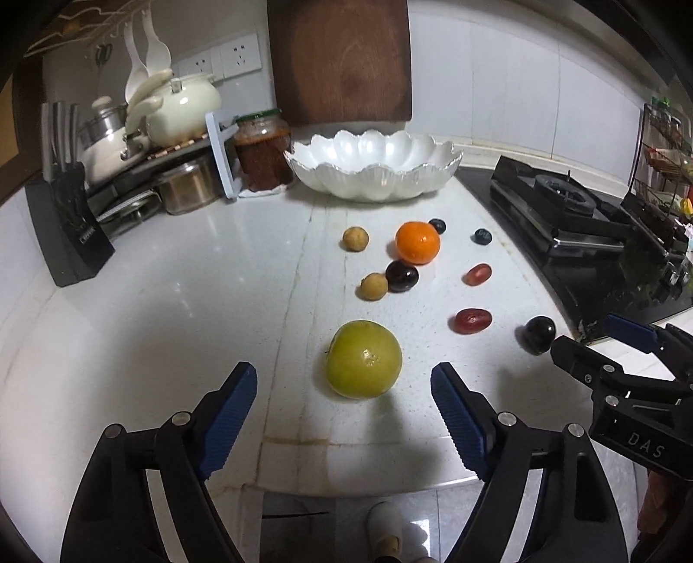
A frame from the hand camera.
farther object (pixel (192,160) | pixel (471,453)) = pixel (192,160)
farther object (pixel (338,131) | pixel (409,406)) = pixel (338,131)
farther object (pixel (299,309) | pixel (349,386)) = pixel (299,309)
pixel (288,384) camera depth = 7 inches
